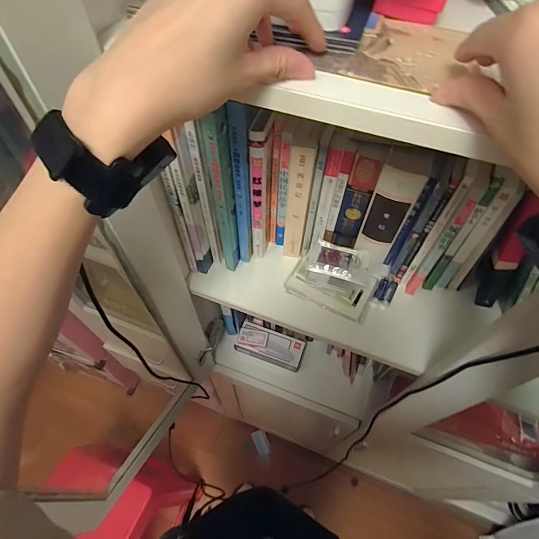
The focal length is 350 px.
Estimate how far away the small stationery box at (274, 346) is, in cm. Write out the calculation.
Endpoints: (237, 334), (302, 357)
Physical size ≈ 16.8 cm
Size in the image = √((302 − 237)² + (357 − 334)²) = 69 px
Distance = focal length × physical size / size in the image = 350 × 16.8 / 69 = 85.2 cm
